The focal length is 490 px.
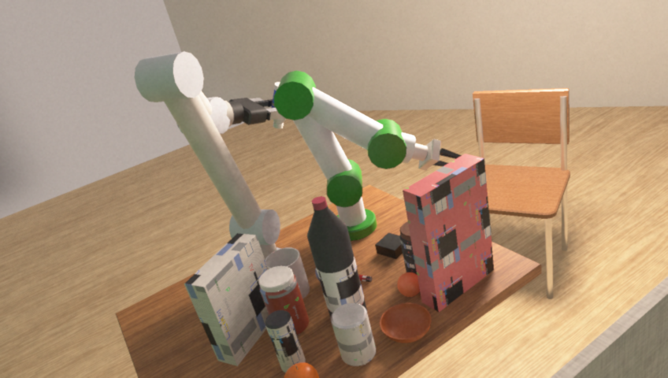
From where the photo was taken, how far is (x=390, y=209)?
5.033 ft

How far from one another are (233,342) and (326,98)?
2.082 ft

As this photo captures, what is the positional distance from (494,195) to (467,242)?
1230mm

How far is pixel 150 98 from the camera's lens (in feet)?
3.39

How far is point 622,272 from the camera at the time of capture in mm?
2279

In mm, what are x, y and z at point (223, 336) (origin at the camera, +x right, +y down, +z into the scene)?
(-235, 314, 1047)

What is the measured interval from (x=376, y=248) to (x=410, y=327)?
0.30 m

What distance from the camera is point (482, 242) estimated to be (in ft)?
3.68

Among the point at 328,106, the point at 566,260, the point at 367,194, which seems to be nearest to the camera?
the point at 328,106

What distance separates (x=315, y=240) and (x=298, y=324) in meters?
0.22

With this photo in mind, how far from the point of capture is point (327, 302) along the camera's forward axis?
1.11m

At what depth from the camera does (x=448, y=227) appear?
1037 mm

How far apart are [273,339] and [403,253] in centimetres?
37.6

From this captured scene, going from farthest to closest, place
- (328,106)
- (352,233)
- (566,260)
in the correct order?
(566,260), (352,233), (328,106)

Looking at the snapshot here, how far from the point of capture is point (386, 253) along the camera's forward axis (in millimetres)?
1315

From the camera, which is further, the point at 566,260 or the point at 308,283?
the point at 566,260

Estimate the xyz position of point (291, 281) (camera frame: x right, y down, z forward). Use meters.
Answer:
(-0.093, 0.203, 1.082)

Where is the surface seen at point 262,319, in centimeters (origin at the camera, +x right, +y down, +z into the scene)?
(-16.7, 30.6, 115.6)

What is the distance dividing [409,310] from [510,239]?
1.77 m

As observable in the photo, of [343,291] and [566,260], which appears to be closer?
[343,291]

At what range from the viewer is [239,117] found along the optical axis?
4.364 ft

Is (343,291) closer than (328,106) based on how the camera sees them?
Yes

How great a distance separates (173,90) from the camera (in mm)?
994
